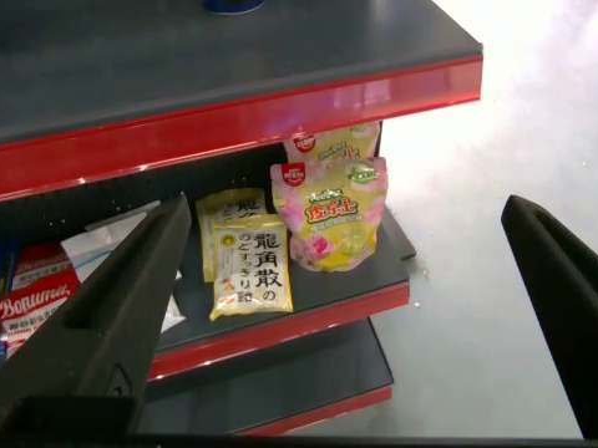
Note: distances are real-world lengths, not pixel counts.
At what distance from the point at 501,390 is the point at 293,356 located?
1.919 ft

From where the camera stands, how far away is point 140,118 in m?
0.32

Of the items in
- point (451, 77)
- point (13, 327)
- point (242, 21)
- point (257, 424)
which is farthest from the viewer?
point (257, 424)

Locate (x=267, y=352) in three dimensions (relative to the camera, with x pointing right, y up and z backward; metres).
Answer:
(-0.077, -0.327, -1.041)

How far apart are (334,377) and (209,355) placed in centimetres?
44.2

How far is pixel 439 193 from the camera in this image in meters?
1.52

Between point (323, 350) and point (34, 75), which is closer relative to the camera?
point (34, 75)

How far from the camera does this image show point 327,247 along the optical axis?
67.7 centimetres

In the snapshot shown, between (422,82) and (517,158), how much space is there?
1.48 metres

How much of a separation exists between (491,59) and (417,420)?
5.660 feet

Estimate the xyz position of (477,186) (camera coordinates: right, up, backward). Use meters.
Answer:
(0.684, 0.143, -1.538)

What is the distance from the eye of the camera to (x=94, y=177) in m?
0.33

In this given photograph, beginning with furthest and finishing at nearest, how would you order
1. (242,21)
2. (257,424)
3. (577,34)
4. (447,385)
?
(577,34) → (447,385) → (257,424) → (242,21)

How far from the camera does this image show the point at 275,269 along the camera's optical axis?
70.4cm

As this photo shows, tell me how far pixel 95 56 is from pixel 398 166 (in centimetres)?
135.9

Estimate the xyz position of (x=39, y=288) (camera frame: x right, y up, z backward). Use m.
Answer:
(-0.423, -0.105, -0.686)

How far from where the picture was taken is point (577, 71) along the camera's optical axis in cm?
192.9

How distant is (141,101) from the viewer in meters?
0.33

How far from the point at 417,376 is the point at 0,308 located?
3.193 ft

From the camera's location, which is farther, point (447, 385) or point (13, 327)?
point (447, 385)

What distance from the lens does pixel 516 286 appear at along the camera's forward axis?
4.204ft

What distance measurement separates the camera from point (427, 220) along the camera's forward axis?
1453 mm

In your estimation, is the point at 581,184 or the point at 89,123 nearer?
the point at 89,123
